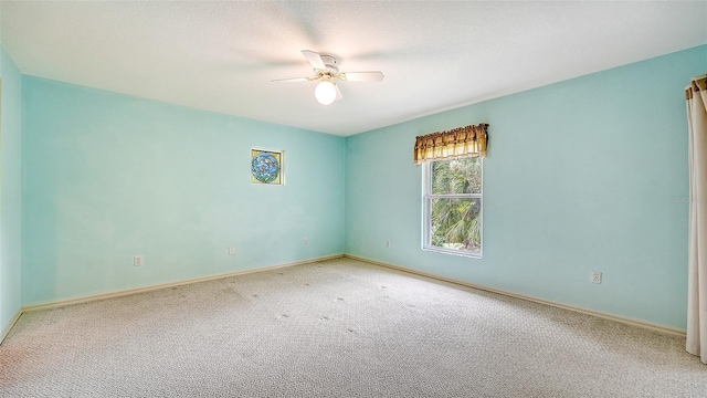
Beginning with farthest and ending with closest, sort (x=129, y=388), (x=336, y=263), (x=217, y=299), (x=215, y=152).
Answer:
(x=336, y=263), (x=215, y=152), (x=217, y=299), (x=129, y=388)

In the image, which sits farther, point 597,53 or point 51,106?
point 51,106

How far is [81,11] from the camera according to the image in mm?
1917

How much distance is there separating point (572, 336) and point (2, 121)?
499 cm

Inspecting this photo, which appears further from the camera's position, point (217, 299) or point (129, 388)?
point (217, 299)

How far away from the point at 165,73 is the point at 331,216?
11.1 feet

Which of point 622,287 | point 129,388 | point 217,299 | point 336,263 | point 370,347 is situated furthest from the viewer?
point 336,263

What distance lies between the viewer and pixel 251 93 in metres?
3.38

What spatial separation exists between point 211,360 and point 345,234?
379 cm

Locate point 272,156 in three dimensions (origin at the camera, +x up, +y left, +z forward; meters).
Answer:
(0.70, 1.34, 4.77)

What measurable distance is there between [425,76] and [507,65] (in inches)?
28.8

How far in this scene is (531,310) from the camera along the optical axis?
2.96 metres

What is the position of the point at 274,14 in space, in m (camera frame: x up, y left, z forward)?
(1.23, 0.53, 1.93)

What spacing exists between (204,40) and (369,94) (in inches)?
69.6

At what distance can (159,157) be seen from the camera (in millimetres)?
3680

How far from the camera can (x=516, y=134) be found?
11.1ft

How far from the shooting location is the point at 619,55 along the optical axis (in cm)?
249

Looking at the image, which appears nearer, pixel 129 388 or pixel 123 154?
pixel 129 388

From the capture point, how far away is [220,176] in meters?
4.18

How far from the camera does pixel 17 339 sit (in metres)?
2.28

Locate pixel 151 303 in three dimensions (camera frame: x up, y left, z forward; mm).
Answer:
(-1122, 2166, 3115)

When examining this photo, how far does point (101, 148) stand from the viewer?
3.30 m

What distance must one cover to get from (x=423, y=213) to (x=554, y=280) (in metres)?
1.81
